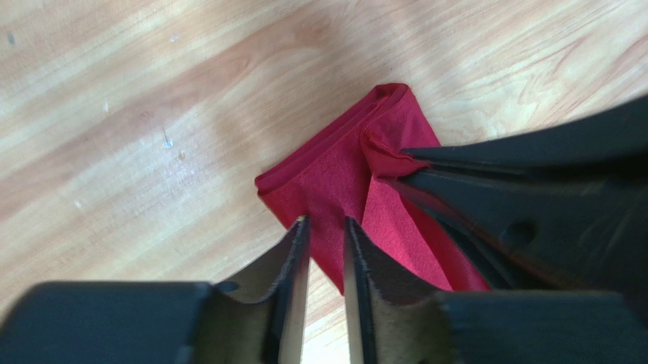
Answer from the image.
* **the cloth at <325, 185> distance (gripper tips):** 2.1 cm
